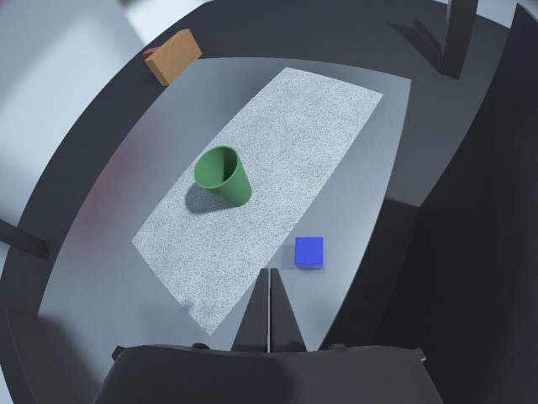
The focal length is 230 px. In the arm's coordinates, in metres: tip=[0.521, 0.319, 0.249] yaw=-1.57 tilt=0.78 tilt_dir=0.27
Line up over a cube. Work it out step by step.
Cube: pixel (309, 252)
Where the gripper would land if lowered vertically: (313, 295)
Error right in the image ≈ 0.001 m
Error up in the image ≈ 0.066 m
Image right, in the arm's axes = (cos(yaw), sin(yaw)) = (cos(-1.57), sin(-1.57)) = (0.001, -1.000)
Image up, in the arm's axes = (-sin(yaw), cos(yaw)) = (1.000, 0.001)
Move = error right × image right + error up × image up = 0.001 × (0.001, -1.000) + 0.066 × (1.000, 0.001) = (0.066, -0.001) m
New position = tip + move = (0.521, 0.319) + (0.066, -0.001) = (0.587, 0.318) m
Distance to move = √(0.066² + (-0.001)²) = 0.066 m
Lined up to begin with (within 0.02 m)? 0.066 ≥ 0.02, so no
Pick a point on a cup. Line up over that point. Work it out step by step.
Cup: pixel (220, 171)
Where the gripper would land if lowered vertically: (313, 295)
Error right in the image ≈ -0.167 m
Error up in the image ≈ 0.240 m
Image right, in the arm's axes = (cos(yaw), sin(yaw)) = (cos(-1.57), sin(-1.57)) = (0.001, -1.000)
Image up, in the arm's axes = (-sin(yaw), cos(yaw)) = (1.000, 0.001)
Move = error right × image right + error up × image up = -0.167 × (0.001, -1.000) + 0.240 × (1.000, 0.001) = (0.240, 0.167) m
New position = tip + move = (0.521, 0.319) + (0.240, 0.167) = (0.761, 0.486) m
Distance to move = √(0.240² + 0.167²) = 0.292 m
Lined up to begin with (within 0.02 m)? 0.292 ≥ 0.02, so no
